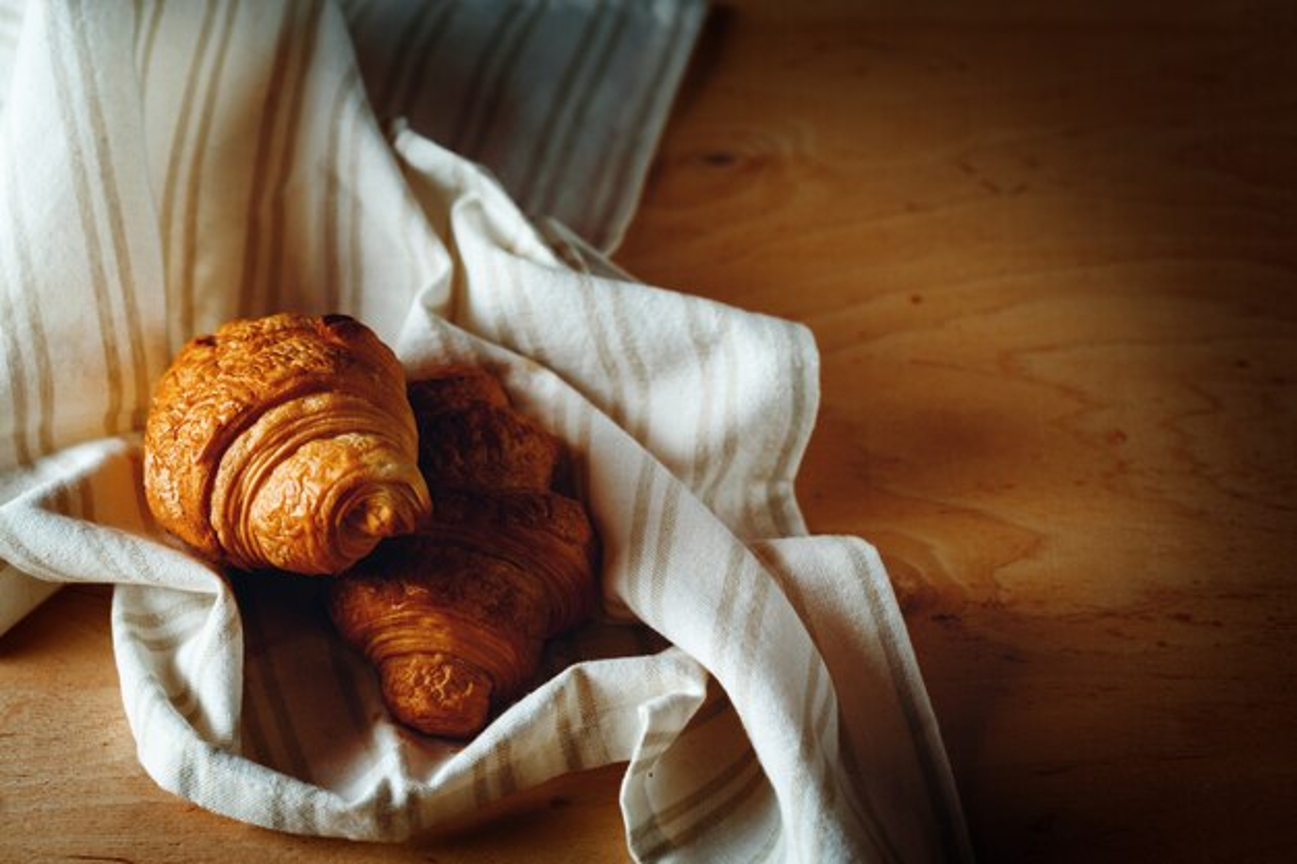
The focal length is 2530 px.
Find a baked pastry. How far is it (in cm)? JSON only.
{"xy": [471, 562], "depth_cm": 82.9}
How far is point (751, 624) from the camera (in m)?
0.825
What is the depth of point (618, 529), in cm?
86.5
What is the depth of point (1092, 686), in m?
0.854
